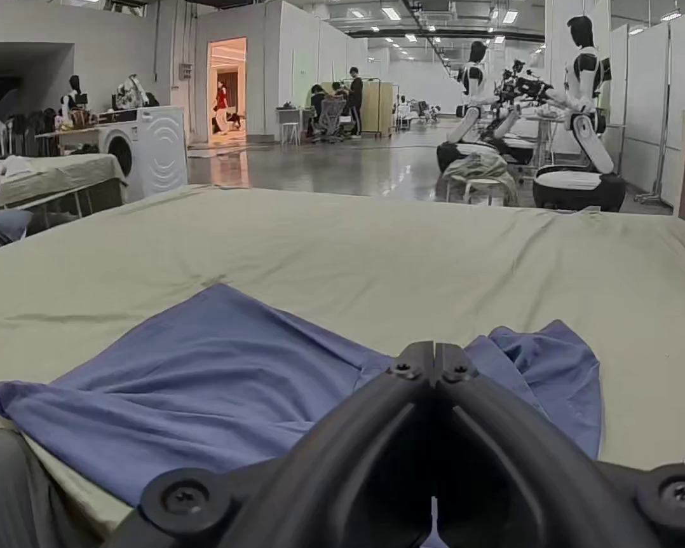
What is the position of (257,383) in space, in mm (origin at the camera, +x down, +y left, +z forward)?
(131, 104, 423)

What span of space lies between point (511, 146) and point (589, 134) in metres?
2.48

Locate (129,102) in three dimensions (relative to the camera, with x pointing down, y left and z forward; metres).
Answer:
(-1.269, 1.860, 2.503)

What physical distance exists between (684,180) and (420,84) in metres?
7.62

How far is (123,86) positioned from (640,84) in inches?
198.62

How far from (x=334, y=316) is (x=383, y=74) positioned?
8258 millimetres

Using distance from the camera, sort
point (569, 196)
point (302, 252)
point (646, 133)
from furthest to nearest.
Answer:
point (646, 133) → point (569, 196) → point (302, 252)

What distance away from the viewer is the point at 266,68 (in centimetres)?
678.5

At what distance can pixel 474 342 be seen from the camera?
0.44m

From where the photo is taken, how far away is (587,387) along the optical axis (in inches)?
13.51

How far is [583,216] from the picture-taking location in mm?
946

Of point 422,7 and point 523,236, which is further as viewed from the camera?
point 422,7

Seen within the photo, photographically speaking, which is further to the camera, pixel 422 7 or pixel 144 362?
pixel 422 7

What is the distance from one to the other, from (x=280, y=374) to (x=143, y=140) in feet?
9.31

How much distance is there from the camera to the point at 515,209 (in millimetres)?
1051

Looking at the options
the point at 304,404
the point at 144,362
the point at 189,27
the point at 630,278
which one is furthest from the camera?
the point at 189,27

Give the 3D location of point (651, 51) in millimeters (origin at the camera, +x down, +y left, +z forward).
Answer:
(-2101, -2971, 2128)

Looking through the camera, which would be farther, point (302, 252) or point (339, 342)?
point (302, 252)

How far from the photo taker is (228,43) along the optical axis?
22.965ft

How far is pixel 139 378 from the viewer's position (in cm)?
42.1

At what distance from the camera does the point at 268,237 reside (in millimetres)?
889

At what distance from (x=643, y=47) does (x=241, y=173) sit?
508.1cm

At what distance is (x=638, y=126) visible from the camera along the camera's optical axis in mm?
2653
